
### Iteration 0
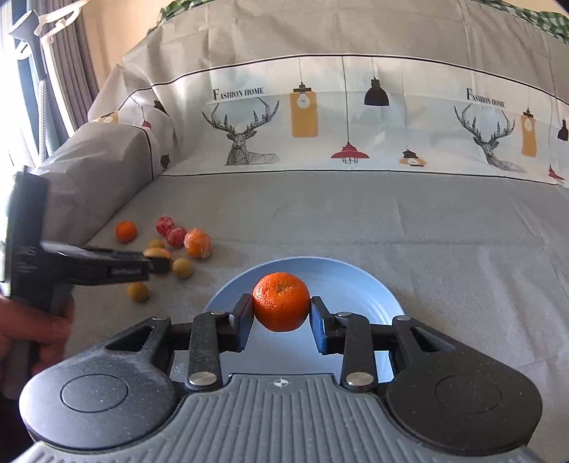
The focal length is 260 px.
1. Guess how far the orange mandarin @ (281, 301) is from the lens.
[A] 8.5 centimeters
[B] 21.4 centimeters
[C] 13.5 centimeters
C

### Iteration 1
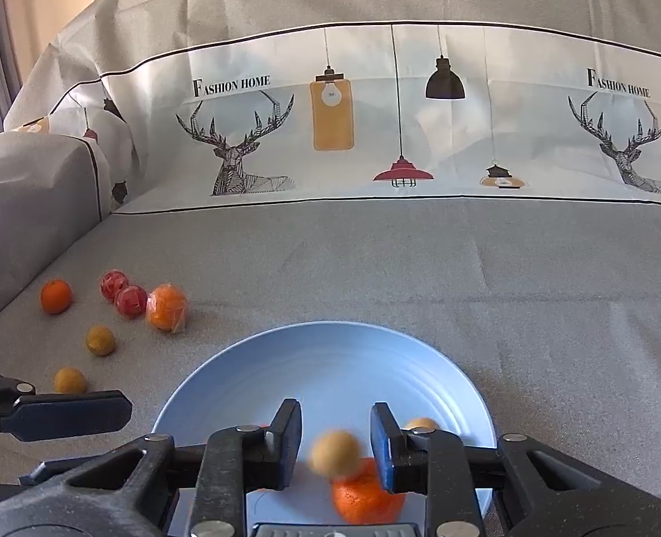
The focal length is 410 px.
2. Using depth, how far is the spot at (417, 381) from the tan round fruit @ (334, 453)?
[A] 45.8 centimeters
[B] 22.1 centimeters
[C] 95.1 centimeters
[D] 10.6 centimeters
D
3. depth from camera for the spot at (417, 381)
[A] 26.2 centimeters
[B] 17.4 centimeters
A
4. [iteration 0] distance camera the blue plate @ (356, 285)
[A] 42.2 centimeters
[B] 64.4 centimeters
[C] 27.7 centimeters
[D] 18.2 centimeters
C

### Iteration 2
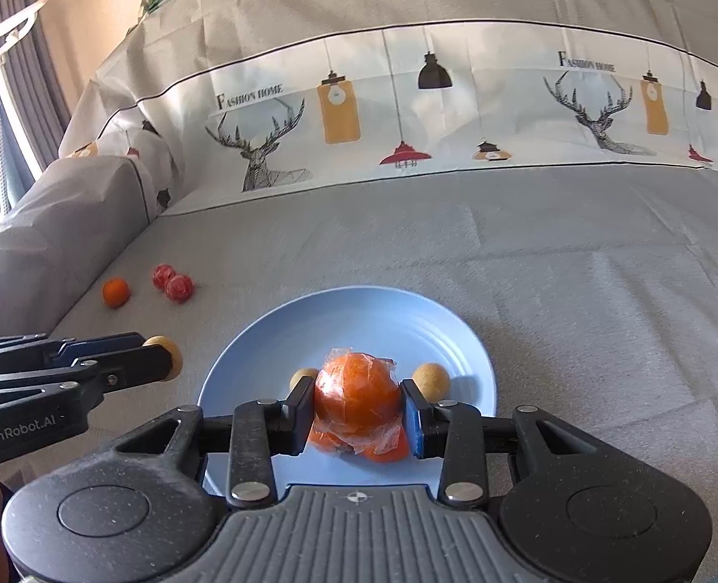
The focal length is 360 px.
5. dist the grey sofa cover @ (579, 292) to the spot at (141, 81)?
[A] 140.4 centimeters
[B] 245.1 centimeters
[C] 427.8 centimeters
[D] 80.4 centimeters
D

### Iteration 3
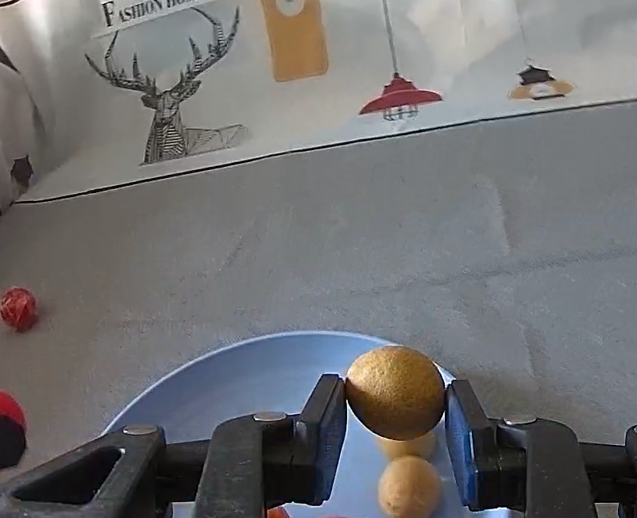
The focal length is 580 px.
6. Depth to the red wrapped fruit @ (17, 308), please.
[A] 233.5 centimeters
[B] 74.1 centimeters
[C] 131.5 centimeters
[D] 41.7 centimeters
D
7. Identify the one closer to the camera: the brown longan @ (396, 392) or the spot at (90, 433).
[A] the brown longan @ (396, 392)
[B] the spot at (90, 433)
A
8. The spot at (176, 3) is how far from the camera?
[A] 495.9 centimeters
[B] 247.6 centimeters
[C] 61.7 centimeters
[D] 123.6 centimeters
C
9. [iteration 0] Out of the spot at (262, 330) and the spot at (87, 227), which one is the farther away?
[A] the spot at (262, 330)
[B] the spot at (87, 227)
B
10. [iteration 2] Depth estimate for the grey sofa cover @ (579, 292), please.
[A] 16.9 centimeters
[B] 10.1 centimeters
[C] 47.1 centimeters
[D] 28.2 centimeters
D
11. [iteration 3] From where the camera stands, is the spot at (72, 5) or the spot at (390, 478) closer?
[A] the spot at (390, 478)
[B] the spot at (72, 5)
A
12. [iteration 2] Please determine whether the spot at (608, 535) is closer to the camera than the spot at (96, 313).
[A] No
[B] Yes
B
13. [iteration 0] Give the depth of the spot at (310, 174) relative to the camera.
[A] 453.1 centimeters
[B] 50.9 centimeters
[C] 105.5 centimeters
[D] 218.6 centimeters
B
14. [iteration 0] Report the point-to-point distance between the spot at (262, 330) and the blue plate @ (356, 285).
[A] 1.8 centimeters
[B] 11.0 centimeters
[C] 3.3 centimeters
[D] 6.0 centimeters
B
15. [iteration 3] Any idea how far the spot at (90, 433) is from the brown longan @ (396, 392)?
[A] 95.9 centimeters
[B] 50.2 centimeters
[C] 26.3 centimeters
C
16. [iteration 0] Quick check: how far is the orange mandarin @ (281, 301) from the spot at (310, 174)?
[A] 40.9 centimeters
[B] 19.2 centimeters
A
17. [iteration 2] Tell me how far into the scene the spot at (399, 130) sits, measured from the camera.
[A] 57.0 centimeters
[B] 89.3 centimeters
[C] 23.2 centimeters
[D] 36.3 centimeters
A
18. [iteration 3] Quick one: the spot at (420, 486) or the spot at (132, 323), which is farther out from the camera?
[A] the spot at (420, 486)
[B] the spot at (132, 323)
B
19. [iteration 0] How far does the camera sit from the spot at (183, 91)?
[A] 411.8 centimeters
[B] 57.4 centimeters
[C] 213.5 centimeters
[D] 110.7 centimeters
B
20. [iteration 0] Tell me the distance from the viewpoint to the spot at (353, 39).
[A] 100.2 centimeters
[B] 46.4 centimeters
B
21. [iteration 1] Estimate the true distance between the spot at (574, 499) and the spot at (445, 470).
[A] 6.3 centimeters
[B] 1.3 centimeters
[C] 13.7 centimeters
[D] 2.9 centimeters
D
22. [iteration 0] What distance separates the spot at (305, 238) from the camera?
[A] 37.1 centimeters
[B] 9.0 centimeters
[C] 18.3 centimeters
A
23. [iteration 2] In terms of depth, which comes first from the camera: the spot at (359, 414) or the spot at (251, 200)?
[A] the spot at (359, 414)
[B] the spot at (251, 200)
A
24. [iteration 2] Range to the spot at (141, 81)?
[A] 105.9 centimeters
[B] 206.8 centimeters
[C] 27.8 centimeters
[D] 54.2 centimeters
D
